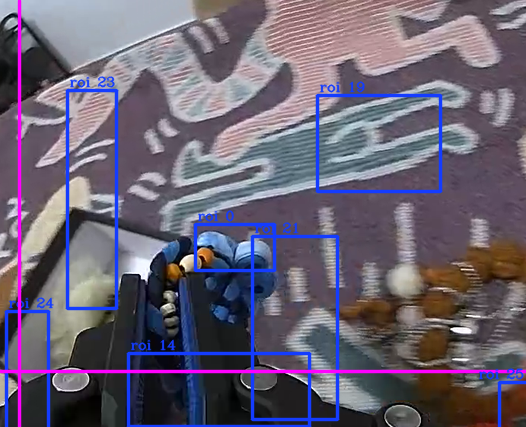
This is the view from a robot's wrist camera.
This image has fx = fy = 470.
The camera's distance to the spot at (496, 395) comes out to 19.5 centimeters.
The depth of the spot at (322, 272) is 27.3 centimeters.
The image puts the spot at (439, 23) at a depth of 34.2 centimeters.
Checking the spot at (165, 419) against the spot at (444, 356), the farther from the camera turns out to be the spot at (165, 419).
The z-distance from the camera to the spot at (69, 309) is 27.5 centimeters.
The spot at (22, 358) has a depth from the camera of 26.3 centimeters.
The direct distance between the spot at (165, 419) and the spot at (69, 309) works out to 9.3 centimeters.
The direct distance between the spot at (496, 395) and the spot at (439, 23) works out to 27.9 centimeters.
